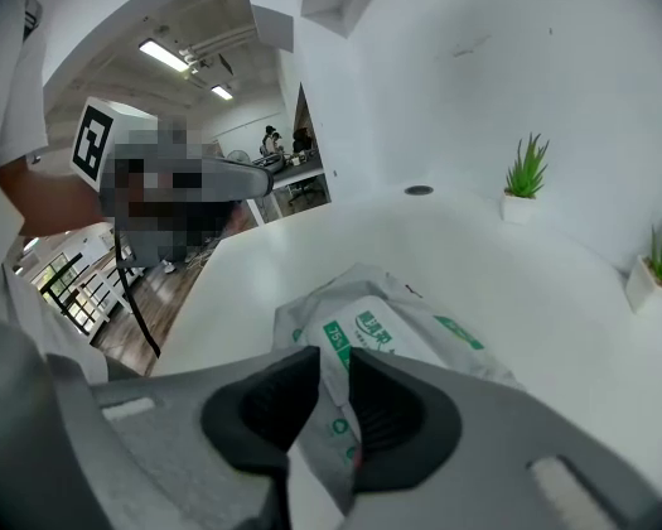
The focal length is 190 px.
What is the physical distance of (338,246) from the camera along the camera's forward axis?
0.992 ft

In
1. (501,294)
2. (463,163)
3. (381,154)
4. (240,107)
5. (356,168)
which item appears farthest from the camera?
(240,107)

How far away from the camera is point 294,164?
1606mm

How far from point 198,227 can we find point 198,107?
6728 millimetres

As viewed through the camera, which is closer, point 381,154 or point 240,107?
point 381,154

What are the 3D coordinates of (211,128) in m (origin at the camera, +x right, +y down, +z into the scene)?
(-3.704, -4.137, 4.445)

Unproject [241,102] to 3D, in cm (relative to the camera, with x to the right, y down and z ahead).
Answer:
(-279.8, -495.0, 440.0)

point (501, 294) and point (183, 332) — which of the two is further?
point (183, 332)

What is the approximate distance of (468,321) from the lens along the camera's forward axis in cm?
14.9

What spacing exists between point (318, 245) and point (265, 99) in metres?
6.81

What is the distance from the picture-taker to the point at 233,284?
11.50 inches

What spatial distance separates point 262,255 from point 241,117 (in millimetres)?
6854

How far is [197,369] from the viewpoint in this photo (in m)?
0.18

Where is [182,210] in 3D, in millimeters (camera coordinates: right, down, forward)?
(-118, -42, 125)

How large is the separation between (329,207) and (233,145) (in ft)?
21.97

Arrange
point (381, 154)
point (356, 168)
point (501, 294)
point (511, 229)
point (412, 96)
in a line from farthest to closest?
point (356, 168), point (381, 154), point (412, 96), point (511, 229), point (501, 294)

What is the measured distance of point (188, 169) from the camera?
4.22 inches

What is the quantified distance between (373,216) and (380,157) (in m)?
0.53

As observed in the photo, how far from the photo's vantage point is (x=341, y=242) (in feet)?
1.02

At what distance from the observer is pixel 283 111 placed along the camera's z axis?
4764 millimetres

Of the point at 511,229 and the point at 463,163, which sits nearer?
the point at 511,229

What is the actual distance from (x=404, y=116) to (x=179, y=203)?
2.030ft

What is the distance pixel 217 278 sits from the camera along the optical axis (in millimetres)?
322
